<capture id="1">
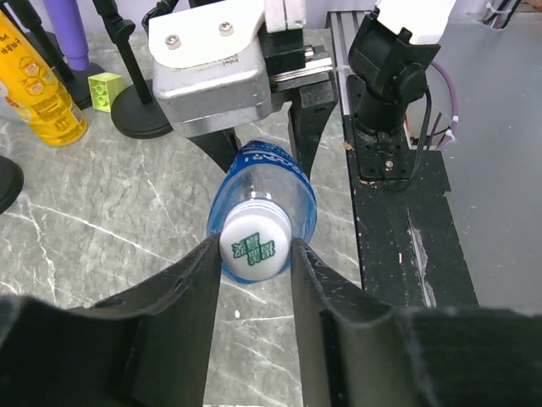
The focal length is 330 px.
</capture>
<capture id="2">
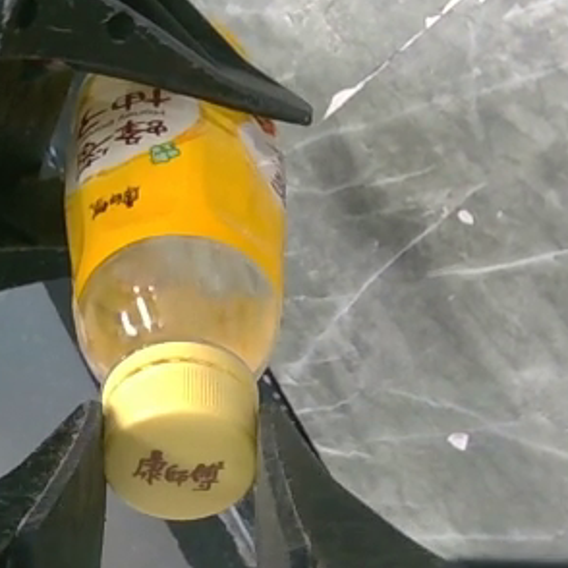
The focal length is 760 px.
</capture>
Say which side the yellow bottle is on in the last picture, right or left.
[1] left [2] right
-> 1
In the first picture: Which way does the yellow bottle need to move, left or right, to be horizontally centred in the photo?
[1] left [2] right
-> 2
